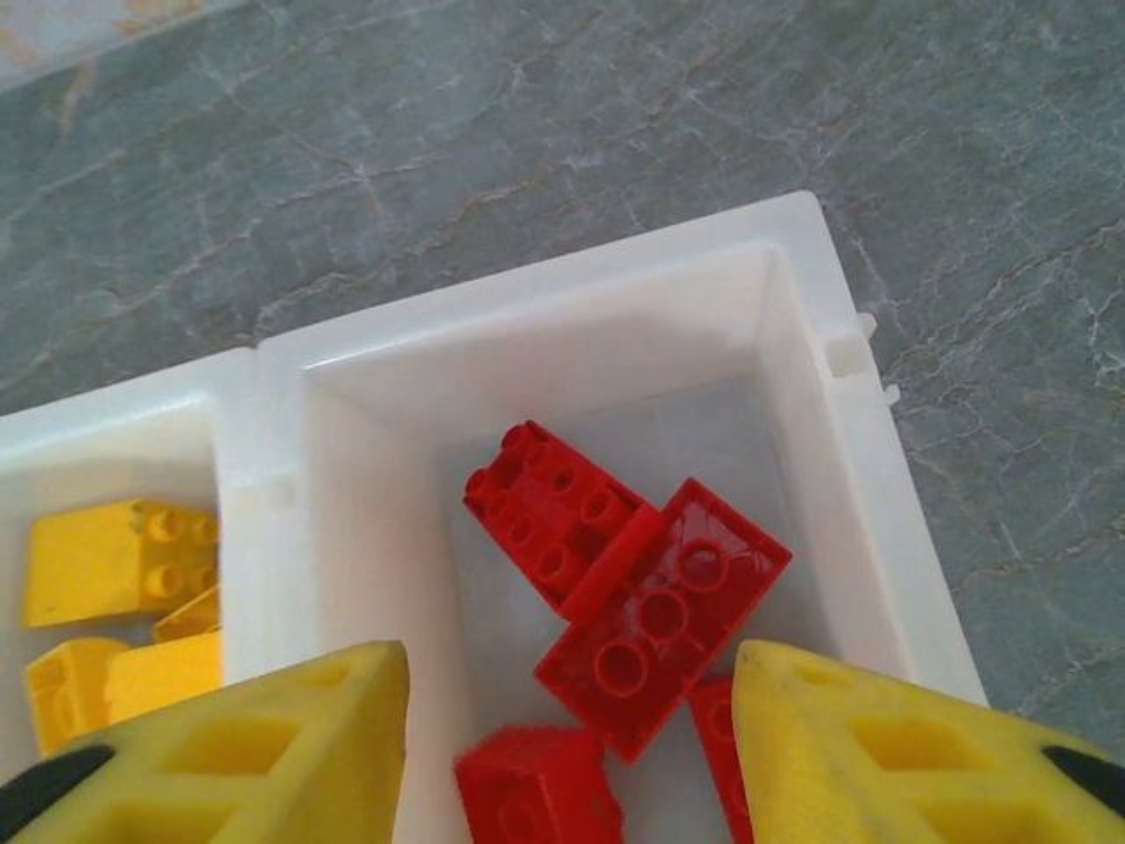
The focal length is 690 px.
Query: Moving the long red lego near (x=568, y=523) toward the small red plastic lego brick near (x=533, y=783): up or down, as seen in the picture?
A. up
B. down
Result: B
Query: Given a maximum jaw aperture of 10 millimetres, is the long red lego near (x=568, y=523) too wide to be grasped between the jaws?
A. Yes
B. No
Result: A
